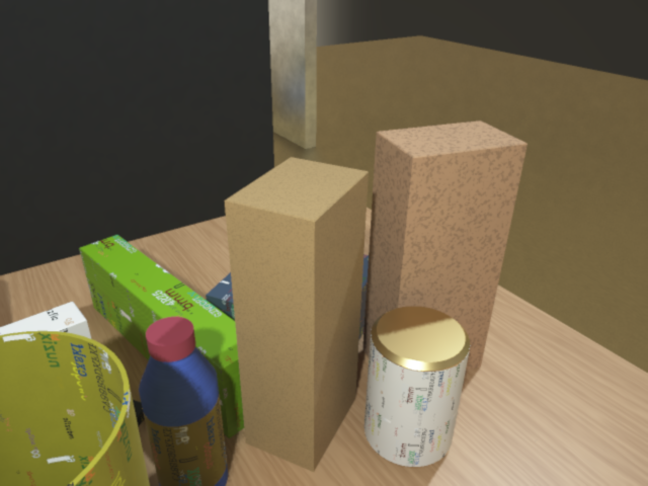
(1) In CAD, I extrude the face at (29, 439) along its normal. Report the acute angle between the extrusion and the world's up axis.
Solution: 89°.
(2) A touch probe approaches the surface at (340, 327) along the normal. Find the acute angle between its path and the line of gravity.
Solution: 90°.
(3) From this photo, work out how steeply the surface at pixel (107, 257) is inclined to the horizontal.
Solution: 0°.
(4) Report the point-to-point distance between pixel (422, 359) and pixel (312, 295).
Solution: 98 mm.
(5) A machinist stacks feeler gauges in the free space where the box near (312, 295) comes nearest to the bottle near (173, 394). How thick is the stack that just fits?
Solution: 23 mm.
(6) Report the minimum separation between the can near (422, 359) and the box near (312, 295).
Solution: 18 mm.
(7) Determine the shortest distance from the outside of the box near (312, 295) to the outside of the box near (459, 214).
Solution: 34 mm.
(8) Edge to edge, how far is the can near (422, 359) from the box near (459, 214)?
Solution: 12 mm.
